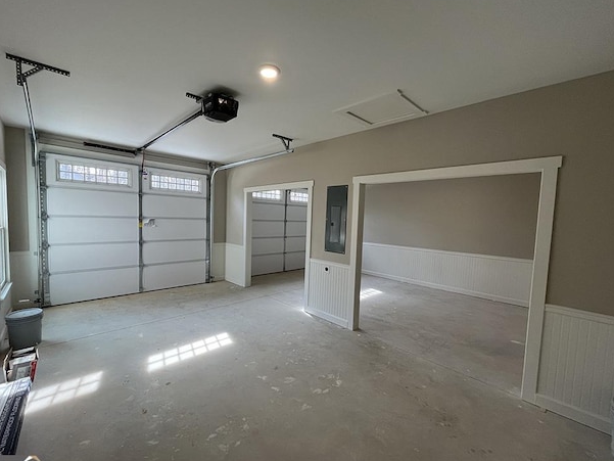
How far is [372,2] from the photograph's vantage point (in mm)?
1475

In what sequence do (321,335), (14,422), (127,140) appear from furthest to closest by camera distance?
1. (127,140)
2. (321,335)
3. (14,422)

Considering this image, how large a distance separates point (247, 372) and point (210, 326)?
1300 millimetres

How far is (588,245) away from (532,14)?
174 centimetres

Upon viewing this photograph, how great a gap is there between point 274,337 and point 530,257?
16.1ft

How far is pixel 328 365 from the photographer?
9.23 feet

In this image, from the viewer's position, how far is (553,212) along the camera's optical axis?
230 centimetres

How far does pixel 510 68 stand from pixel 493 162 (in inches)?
31.7

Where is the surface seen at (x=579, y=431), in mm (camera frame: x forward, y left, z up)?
(2063, -2061, -1527)

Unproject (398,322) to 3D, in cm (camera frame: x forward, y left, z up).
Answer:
(409, -139, -141)

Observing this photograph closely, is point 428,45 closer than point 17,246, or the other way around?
point 428,45

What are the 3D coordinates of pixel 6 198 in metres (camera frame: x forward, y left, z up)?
(3.73, 4.35, 0.46)

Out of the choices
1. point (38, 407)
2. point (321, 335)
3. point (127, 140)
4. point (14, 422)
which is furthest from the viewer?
point (127, 140)

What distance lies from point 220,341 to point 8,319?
2239 millimetres

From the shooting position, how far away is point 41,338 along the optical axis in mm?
3037

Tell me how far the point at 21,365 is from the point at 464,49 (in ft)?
14.5

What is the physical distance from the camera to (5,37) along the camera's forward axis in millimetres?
1765

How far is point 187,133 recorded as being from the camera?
3.89 metres

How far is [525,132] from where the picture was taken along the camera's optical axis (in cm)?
245

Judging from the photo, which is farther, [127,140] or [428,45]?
[127,140]

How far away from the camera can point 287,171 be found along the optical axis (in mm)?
4745

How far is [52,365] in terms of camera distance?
8.44 feet

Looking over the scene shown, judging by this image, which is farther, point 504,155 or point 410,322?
point 410,322
